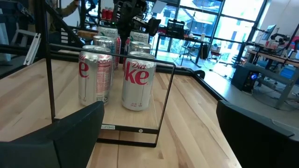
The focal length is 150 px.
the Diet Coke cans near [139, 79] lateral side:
left
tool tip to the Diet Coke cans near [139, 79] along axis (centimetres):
19.8
